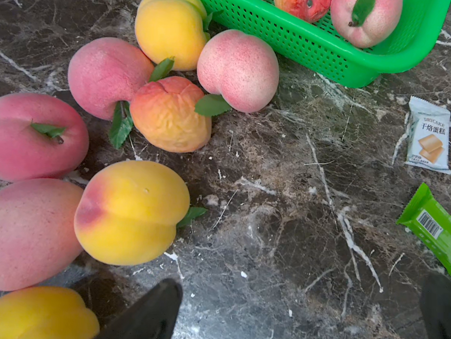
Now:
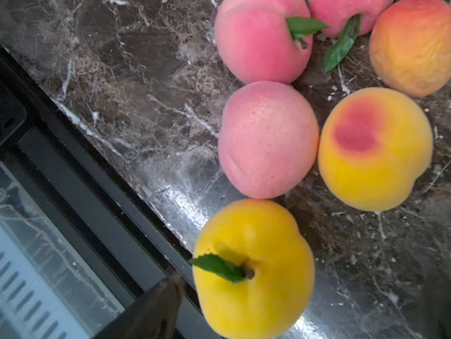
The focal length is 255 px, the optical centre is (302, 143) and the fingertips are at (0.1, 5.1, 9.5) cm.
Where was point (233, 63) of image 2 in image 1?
out of view
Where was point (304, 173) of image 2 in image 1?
[70, 250]
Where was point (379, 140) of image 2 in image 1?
[105, 209]
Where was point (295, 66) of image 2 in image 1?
[59, 158]
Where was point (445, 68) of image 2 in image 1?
[189, 129]
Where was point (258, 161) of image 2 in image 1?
out of view
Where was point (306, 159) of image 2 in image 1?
[58, 240]
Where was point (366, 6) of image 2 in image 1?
[115, 96]
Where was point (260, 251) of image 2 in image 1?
out of view
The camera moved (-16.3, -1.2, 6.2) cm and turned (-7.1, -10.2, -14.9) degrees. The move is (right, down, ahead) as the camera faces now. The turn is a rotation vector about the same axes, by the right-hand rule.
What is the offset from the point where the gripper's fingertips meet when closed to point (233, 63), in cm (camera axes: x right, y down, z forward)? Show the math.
In image 1: out of view, so can't triangulate
Estimated depth ≈ 19.4 cm
Right of the camera ≈ -5.3 cm
Down from the camera ≈ -5.7 cm
Offset = (right, down, depth) − fingertips = (-5.3, -5.7, 19.4) − (0.1, 5.1, 9.5) = (-5.4, -10.8, 9.9) cm
Between the fingers? no
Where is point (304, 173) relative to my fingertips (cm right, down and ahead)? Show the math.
In image 1: (70, 250)
Lens distortion: small
With the camera's turn undone = (70, 250) rotated by (7.1, 10.2, 14.9) degrees = (134, 156)
Shift in x = 134 − 304 = -170 px
Pixels from centre = 134 − 302 = -168 px
Depth = (focal length × move right − pixels from centre × move ahead) / shift = (255 × (-16.3) − (-168) × 6.2) / (-170) = (-4156.5 − (-1041.6)) / (-170) = -3114.9 / (-170) = 18.3 cm
Right of the camera ≈ 0.1 cm
Down from the camera ≈ 2.0 cm
Offset = (right, down, depth) − fingertips = (0.1, 2.0, 18.3) − (0.1, 5.1, 9.5) = (0.0, -3.1, 8.8) cm
Between the fingers? no
